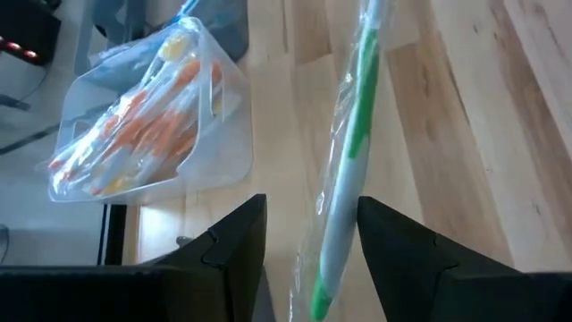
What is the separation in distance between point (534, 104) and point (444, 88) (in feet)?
0.179

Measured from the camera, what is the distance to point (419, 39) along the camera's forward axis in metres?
0.234

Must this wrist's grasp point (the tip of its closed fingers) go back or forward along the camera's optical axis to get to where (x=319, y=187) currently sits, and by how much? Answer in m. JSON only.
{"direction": "forward", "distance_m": 0.131}

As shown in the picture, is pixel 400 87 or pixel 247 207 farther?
pixel 400 87

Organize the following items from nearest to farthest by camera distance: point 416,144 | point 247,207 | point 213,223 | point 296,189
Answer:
point 247,207
point 416,144
point 296,189
point 213,223

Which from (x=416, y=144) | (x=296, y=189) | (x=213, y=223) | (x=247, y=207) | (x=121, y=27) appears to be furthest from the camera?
(x=121, y=27)

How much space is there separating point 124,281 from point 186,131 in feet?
0.892

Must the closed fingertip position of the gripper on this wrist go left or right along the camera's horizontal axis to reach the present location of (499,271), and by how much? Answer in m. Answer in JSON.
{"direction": "right", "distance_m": 0.032}

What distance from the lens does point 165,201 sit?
31.7 centimetres

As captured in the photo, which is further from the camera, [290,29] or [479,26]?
[290,29]

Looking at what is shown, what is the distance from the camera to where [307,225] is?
236 mm

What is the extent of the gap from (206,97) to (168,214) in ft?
0.499

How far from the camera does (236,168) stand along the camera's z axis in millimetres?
262

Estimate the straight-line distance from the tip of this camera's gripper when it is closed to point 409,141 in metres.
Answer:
0.139

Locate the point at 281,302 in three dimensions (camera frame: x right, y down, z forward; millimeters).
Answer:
(-5, 111, 229)

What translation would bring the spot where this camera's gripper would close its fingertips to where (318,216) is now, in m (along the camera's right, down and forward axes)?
(0.015, 0.024, 0.124)

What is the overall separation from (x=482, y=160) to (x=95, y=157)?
0.319 metres

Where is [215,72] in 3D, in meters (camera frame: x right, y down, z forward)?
(-0.061, -0.078, 0.245)

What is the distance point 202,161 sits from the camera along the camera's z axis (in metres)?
0.220

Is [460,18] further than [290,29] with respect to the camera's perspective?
No

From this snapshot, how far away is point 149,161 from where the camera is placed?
0.292 metres

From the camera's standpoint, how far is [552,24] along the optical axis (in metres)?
0.194

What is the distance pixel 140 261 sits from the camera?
0.312m

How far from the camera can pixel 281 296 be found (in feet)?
0.758

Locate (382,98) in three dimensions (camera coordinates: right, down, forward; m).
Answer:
(0.077, -0.053, 0.235)

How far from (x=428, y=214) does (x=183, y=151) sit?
238 millimetres

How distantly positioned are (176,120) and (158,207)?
0.351ft
